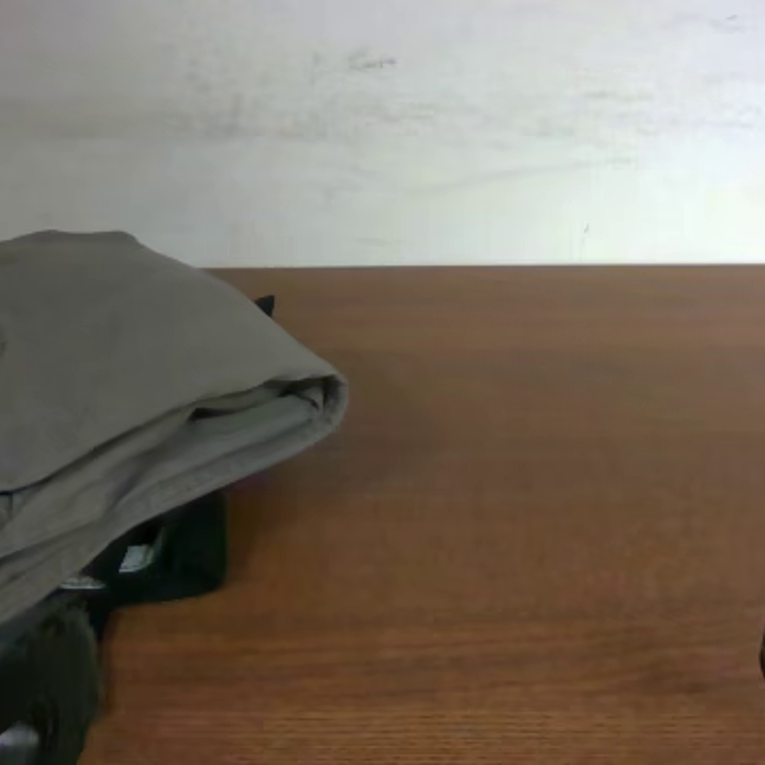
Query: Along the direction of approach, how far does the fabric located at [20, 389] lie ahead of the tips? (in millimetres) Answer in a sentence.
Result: It's 202 millimeters.
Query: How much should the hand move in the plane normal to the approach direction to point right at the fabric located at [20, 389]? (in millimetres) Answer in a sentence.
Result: Move the gripper 185 millimeters to the left and 65 millimeters down.
